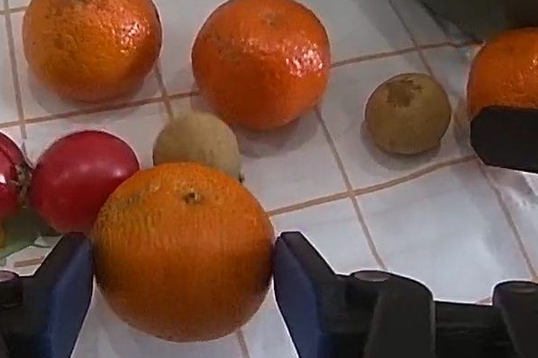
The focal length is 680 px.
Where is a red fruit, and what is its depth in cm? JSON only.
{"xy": [83, 167], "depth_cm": 18.5}
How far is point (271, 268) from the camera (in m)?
0.145
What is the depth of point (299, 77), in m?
0.206
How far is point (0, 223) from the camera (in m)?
0.195
